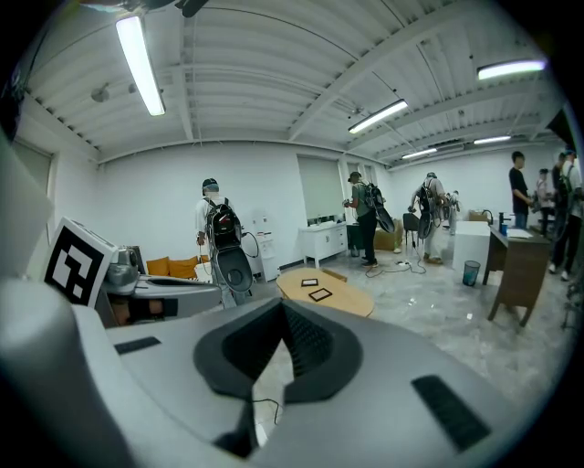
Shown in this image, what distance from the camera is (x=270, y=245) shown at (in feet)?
7.68

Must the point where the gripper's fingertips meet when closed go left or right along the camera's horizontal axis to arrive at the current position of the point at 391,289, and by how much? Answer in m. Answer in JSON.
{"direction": "right", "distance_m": 1.367}

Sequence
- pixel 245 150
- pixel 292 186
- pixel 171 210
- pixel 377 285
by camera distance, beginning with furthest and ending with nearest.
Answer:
pixel 292 186 → pixel 245 150 → pixel 171 210 → pixel 377 285

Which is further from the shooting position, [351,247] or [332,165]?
[332,165]

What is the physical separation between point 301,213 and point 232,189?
1.47 meters

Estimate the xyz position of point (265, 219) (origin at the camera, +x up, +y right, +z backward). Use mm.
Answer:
(245, -336, -2315)

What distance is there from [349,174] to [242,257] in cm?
408.8

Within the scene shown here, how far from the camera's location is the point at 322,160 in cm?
333.6

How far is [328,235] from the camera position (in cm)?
267.3

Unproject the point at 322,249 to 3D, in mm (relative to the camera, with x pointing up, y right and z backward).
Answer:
(-289, 718, -2637)

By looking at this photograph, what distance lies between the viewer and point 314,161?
3.21 m

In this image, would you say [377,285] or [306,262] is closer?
[377,285]

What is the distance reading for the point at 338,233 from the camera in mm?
2799

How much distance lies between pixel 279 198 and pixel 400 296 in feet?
8.18

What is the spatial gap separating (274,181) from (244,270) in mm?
1916

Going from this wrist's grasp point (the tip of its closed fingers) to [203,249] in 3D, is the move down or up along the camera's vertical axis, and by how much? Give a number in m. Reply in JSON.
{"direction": "down", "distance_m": 0.191}

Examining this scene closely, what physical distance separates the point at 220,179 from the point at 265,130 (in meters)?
1.31

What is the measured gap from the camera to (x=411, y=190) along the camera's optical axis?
12.936 feet

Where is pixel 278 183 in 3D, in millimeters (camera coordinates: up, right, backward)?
(1020, -141, -2664)

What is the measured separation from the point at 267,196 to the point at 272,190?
164 millimetres

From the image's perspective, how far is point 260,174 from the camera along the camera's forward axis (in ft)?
8.16

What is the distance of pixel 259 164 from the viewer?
247.2 centimetres

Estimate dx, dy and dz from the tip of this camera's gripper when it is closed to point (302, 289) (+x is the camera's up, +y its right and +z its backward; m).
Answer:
(-0.421, 0.151, -1.033)

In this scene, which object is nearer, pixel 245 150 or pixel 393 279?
pixel 393 279

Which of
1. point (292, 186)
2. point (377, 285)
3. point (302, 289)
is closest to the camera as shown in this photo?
point (302, 289)

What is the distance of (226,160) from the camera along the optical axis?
2196mm

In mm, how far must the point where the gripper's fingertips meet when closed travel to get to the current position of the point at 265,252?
2244
